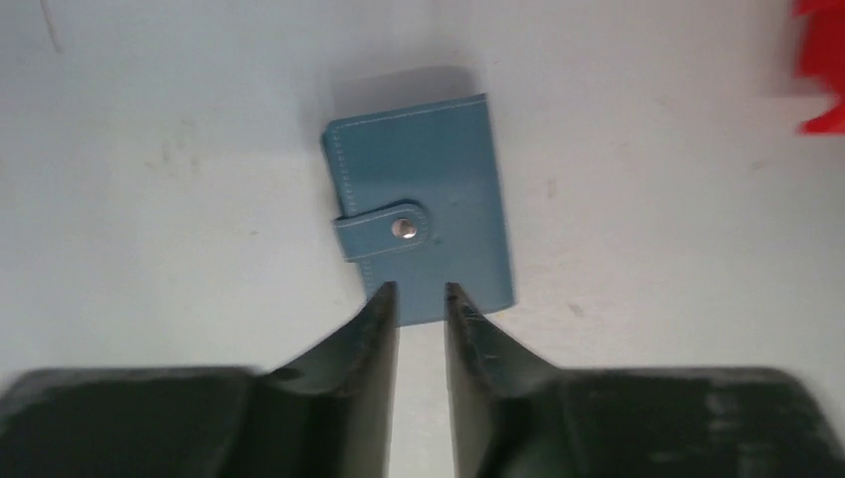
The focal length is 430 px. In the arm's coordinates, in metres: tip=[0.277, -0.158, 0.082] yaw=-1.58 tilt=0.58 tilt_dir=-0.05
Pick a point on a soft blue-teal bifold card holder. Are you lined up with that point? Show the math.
Soft blue-teal bifold card holder: pixel (412, 154)
Where the gripper would land: (418, 244)
Gap right in the picture ~ -0.002 m
Gap up in the picture ~ 0.042 m
Picture right, in the arm's axes = (cos(yaw), sin(yaw)) = (cos(-1.58), sin(-1.58)) = (-0.009, -1.000)
Picture up, in the arm's axes = (-sin(yaw), cos(yaw)) = (1.000, -0.009)
Move = gap right * picture right + gap up * picture up = -0.002 * (-0.009, -1.000) + 0.042 * (1.000, -0.009) = (0.042, 0.002) m
Target = tip + move = (0.277, -0.158) + (0.042, 0.002) = (0.319, -0.156) m
Length of the move = sqrt(0.042**2 + 0.002**2) = 0.042 m
Lined up (within 0.02 m)? 0.042 >= 0.02, so no
